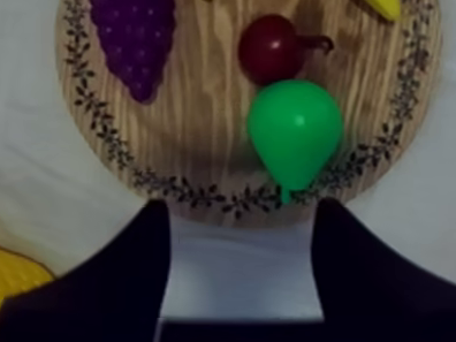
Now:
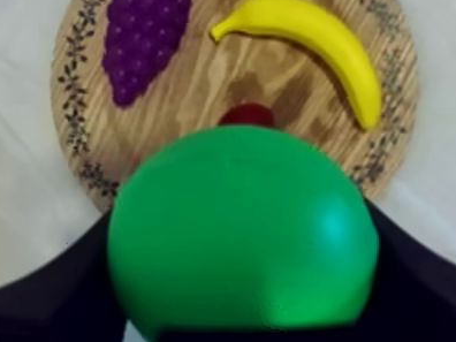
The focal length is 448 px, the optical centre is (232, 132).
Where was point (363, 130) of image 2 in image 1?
[391, 23]
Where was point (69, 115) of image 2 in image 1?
[100, 133]
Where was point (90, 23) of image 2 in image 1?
[82, 37]
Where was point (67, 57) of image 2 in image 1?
[74, 78]
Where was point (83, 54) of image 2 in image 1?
[88, 69]
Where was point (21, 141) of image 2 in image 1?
[67, 177]
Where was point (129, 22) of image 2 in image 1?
[115, 18]
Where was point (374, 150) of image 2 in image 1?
[411, 37]
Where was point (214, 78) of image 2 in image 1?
[223, 35]
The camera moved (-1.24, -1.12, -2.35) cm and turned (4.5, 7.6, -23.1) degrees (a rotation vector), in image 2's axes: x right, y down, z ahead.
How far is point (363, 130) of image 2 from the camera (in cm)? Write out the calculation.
Same point in image 1: (391, 23)
Lens distortion: too large to triangulate
Depth ≈ 38.2 cm
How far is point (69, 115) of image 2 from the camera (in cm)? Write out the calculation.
Same point in image 1: (100, 133)
Lens distortion: too large to triangulate
Depth ≈ 39.1 cm
